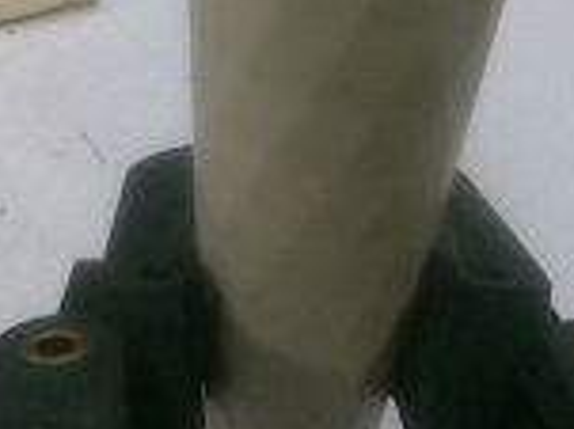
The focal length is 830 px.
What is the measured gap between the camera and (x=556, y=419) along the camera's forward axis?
0.233 feet

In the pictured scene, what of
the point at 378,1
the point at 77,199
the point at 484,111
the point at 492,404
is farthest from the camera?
the point at 484,111

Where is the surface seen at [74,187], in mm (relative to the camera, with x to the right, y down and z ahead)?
(-83, -10, 314)

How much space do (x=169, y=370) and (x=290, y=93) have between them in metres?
0.030

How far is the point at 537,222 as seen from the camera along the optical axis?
31.0 cm

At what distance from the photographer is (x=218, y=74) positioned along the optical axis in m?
0.069

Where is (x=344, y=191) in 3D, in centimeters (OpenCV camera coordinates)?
(0.5, -0.2, 7.1)

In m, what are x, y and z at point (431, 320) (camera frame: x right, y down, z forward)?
(0.014, 0.010, 0.084)

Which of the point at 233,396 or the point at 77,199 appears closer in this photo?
the point at 233,396

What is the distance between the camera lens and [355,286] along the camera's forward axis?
0.079 m

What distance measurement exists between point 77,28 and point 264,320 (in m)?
0.337

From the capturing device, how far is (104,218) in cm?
30.4

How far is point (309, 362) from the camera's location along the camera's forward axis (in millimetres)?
85

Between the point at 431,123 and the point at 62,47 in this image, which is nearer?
the point at 431,123

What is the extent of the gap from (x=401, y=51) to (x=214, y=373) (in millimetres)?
44

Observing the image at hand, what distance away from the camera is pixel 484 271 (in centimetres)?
8.0

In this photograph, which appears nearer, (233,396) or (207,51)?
(207,51)

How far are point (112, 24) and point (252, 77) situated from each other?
346 millimetres

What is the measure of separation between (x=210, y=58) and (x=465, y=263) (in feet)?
0.103

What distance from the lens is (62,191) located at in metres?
0.313

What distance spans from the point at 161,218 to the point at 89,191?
0.234 m

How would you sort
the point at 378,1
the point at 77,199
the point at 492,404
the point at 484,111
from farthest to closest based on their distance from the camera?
the point at 484,111 → the point at 77,199 → the point at 492,404 → the point at 378,1

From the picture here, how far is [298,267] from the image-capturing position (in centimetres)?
7.7
